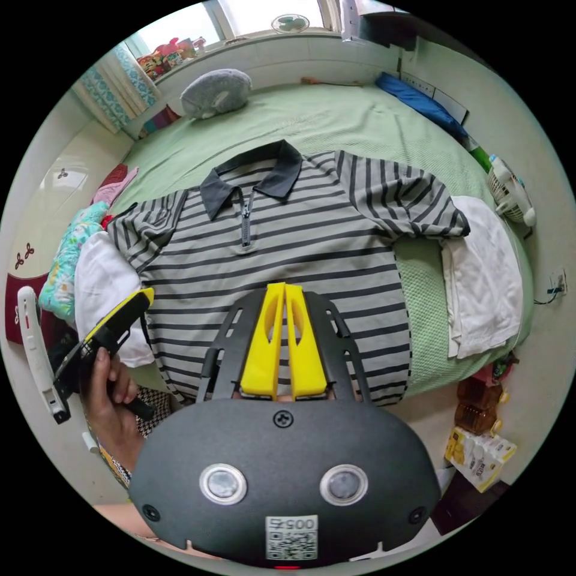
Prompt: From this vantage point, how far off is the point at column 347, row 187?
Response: ~11.2 in

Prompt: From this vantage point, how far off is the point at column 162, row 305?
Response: ~12.4 in

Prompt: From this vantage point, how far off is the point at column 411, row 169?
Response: ~10.5 in

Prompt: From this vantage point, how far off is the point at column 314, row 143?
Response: ~13.4 in

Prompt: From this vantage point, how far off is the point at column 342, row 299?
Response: ~10.2 in

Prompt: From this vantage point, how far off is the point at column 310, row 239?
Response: ~11.3 in

